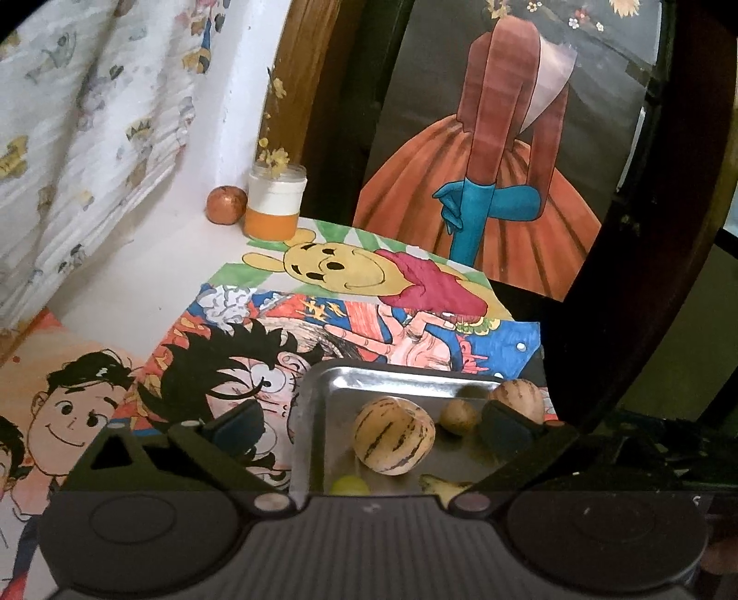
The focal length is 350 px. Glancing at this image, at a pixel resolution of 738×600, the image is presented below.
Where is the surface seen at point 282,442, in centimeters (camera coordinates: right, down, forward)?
(-6.0, 8.3, 21.6)

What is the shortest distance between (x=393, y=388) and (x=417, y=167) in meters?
0.56

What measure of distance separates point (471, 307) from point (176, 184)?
1.432ft

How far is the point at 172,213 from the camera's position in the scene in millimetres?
406

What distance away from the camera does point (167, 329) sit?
0.888 feet

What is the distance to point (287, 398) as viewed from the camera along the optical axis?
249mm

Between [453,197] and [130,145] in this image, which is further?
[453,197]

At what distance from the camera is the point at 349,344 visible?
31.6 centimetres

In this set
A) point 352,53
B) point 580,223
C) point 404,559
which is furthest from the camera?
point 580,223

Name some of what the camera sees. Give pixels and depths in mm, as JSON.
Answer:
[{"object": "reddish fruit", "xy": [226, 206], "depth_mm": 456}, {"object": "metal tray", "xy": [323, 383], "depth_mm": 263}, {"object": "green fruit", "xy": [349, 486], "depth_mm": 180}, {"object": "jar", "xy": [276, 203], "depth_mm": 431}, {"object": "small brown fruit", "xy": [458, 417], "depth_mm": 245}]

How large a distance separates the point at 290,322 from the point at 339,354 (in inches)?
2.29

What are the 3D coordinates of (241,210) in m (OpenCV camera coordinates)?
(-0.198, -0.166, 0.478)

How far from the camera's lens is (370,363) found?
28.6 centimetres

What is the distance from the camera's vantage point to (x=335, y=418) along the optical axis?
24.4 cm

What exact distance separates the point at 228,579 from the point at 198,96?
20.36 inches

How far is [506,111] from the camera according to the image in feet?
1.95

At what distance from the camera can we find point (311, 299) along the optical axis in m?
0.34

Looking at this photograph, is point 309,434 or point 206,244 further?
point 206,244
